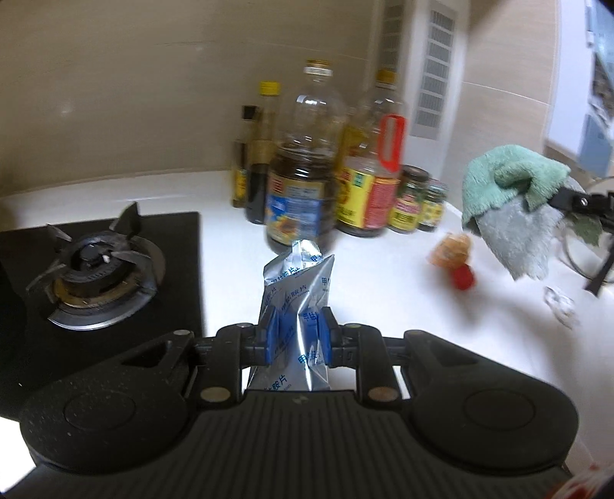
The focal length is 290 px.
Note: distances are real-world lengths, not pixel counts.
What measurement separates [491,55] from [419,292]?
19.04 inches

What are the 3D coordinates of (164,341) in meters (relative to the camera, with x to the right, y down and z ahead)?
(-0.045, 0.033, 0.085)

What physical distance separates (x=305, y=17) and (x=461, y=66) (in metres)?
0.342

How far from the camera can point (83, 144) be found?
1.466 ft

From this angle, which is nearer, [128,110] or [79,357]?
[79,357]

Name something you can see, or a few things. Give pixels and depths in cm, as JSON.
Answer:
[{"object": "silver foil packet", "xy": [297, 292], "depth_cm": 15.9}, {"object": "stove burner", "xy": [96, 265], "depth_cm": 30.6}, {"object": "desk", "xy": [230, 269], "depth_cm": 39.9}]

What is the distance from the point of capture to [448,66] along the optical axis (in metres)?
0.443

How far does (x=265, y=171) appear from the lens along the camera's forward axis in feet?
1.487

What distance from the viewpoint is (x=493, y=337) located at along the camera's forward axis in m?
0.320

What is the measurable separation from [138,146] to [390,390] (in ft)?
1.994

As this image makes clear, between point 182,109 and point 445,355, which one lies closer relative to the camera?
point 445,355

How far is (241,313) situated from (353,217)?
26.3 centimetres

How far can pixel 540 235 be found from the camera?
0.585 feet

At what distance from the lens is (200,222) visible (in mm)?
497

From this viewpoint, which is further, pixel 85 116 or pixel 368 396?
pixel 85 116

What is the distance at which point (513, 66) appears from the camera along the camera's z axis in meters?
0.335

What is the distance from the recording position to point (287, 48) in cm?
48.1

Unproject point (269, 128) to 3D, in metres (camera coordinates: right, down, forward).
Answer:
(-0.045, -0.175, 0.410)
